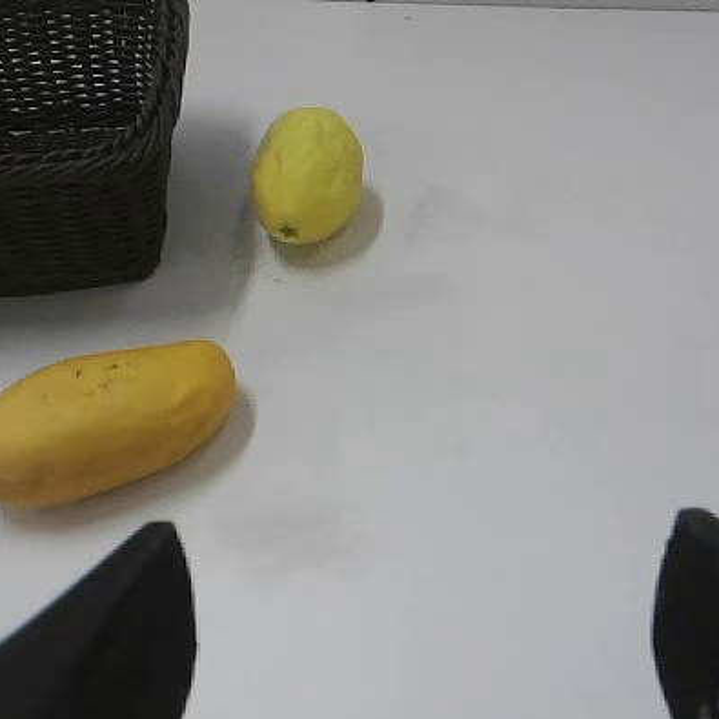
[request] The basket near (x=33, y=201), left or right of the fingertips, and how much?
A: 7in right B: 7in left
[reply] B
